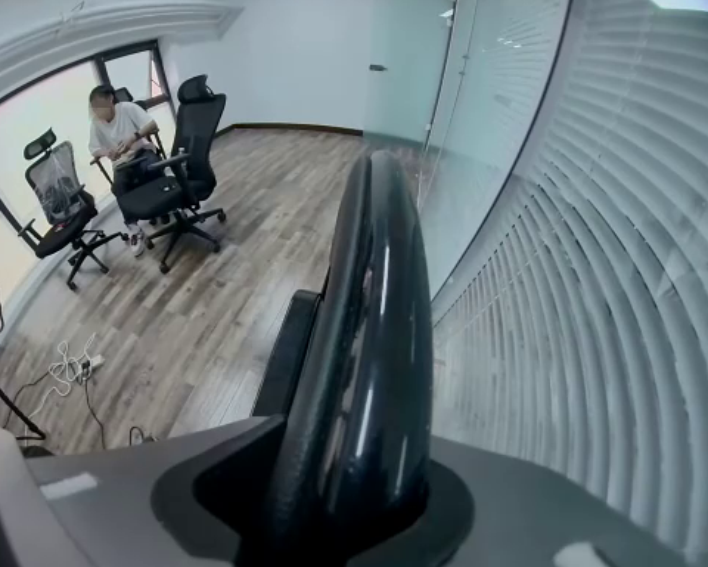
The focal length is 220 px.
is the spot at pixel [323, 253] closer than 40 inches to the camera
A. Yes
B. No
B

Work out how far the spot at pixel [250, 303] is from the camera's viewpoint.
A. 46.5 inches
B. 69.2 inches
A

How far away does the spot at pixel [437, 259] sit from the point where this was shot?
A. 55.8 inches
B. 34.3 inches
B

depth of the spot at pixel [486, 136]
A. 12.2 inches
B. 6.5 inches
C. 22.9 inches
C

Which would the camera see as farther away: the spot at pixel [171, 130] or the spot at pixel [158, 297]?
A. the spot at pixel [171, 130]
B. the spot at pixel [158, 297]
A

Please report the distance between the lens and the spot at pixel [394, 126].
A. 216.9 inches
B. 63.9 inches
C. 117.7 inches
C

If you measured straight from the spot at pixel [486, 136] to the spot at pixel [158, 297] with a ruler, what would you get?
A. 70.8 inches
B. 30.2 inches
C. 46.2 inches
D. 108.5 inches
A

